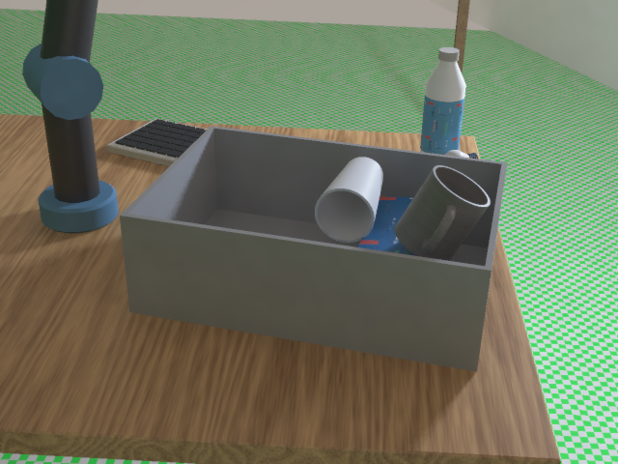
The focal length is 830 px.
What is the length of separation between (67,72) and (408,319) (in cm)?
49.2

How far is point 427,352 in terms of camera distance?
2.764 feet

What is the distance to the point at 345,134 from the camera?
1382 mm

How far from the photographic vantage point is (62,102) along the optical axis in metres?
0.99

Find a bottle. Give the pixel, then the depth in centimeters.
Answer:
[443,105], 123.6 centimeters

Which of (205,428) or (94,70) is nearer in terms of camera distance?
(205,428)

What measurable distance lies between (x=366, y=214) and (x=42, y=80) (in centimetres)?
40.5

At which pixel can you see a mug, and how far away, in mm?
(441, 214), 848 mm

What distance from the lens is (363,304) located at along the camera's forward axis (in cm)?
83.6

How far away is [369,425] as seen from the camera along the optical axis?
2.514 ft

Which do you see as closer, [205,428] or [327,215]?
[205,428]

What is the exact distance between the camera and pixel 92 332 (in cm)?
88.9

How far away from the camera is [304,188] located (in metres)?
1.08

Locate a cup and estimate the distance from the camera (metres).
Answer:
(347, 207), 0.996 metres

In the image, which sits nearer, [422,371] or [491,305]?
[422,371]

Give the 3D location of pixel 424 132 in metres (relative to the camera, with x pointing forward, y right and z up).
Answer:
(1.276, 0.178, 0.152)

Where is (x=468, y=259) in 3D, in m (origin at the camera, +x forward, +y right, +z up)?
(1.027, 0.198, -0.034)

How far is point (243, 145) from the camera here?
1077 millimetres

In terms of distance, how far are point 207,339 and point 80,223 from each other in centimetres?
28.8

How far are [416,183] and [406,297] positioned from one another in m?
0.26
